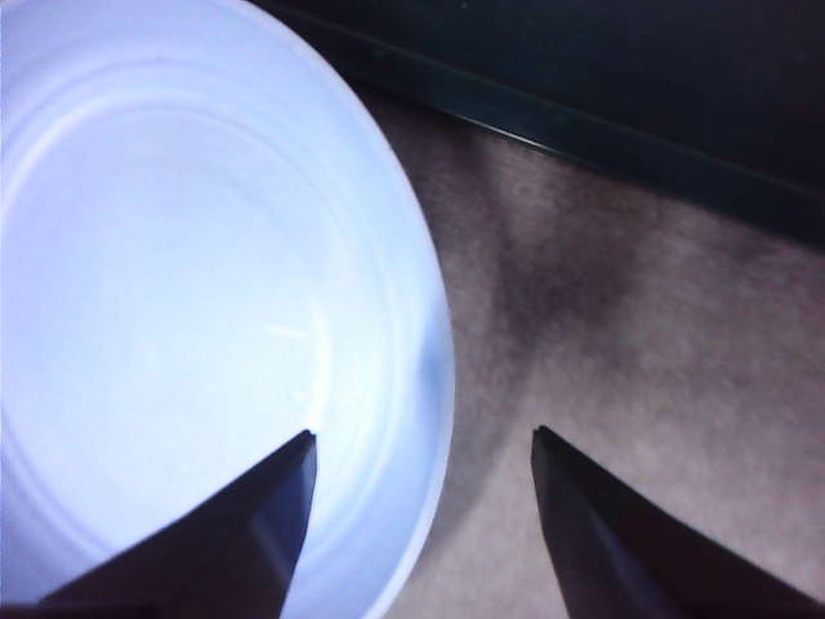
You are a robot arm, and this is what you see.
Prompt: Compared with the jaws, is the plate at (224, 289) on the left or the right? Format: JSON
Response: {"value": "left"}

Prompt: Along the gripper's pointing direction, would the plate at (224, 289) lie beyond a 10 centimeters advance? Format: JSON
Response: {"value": false}

